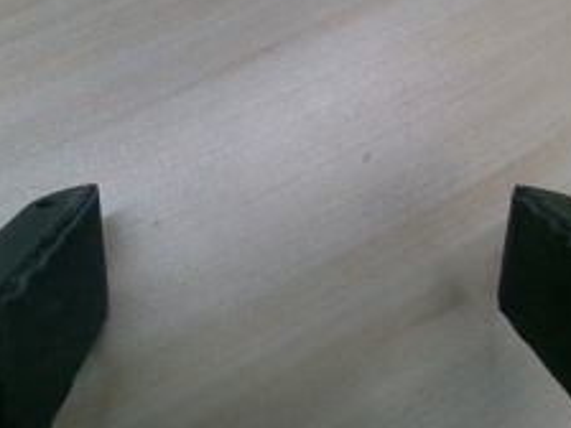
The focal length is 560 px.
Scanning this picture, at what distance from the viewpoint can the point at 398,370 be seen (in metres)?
0.110

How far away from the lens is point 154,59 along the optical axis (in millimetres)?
114

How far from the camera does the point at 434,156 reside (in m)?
0.120

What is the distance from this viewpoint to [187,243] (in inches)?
4.26

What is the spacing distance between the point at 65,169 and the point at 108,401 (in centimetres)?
4.5

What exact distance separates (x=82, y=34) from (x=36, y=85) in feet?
0.048

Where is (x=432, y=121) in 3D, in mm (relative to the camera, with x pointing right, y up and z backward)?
(32, 20, -122)

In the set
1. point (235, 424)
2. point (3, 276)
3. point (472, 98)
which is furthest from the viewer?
point (472, 98)

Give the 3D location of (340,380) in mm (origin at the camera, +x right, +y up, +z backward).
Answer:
(10, -32, -108)

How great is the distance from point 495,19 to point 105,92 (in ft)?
0.297

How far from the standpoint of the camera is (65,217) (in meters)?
0.078

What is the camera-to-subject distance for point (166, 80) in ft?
0.373

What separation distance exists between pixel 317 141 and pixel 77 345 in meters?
0.063

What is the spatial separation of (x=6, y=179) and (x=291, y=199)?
0.057m

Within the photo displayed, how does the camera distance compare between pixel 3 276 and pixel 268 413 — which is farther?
pixel 268 413

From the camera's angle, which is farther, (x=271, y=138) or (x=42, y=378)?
(x=271, y=138)

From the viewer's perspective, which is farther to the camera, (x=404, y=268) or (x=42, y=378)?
(x=404, y=268)

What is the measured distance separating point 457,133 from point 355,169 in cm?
2.5

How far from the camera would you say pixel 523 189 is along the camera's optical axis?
9.2 cm

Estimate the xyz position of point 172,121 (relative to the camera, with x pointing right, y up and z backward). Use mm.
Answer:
(-24, 19, -112)

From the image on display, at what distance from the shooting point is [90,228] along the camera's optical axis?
0.274 ft

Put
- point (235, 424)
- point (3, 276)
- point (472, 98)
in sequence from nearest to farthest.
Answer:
point (3, 276) < point (235, 424) < point (472, 98)

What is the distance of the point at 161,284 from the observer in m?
0.106
